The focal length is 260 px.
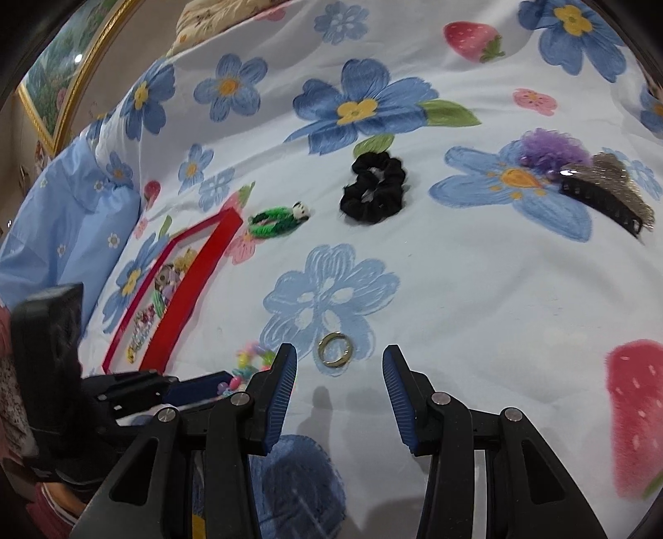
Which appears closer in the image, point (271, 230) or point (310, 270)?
point (310, 270)

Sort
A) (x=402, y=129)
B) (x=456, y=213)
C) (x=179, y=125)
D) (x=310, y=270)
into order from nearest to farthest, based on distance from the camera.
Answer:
(x=456, y=213) → (x=310, y=270) → (x=402, y=129) → (x=179, y=125)

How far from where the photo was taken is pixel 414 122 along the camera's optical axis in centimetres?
29.5

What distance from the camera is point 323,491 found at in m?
0.10

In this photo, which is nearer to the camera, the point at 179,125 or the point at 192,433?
the point at 192,433

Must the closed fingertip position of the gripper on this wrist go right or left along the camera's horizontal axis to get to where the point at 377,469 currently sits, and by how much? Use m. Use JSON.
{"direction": "right", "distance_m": 0.018}

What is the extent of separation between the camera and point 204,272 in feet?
0.92

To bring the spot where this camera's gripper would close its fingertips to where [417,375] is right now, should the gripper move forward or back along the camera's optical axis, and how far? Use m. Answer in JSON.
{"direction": "back", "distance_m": 0.034}

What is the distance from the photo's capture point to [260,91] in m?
0.40

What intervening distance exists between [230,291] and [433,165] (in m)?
0.24

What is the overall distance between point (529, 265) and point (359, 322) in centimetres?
11.8

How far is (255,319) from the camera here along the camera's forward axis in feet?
0.67

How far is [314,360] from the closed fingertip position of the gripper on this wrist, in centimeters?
3.8

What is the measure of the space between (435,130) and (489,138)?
7.3cm

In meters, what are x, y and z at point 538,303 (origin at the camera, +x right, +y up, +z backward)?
(0.117, -0.011, -0.114)

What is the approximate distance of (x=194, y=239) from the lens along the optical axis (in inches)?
15.64

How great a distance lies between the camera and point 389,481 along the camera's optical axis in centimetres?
9.1

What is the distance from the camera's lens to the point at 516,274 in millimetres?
129

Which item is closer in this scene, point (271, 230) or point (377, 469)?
point (377, 469)

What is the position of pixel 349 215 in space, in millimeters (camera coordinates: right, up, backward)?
(11, 61, -218)

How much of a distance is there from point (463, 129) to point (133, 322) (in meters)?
0.58

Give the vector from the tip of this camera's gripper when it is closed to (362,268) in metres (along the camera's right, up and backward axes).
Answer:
(0.018, 0.049, -0.059)

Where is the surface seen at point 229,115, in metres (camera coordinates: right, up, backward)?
(-0.237, 0.373, -0.436)

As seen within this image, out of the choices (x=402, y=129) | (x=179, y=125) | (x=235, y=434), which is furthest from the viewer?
(x=179, y=125)

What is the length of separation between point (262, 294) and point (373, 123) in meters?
0.29

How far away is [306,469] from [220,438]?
0.07 metres

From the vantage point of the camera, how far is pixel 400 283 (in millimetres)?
166
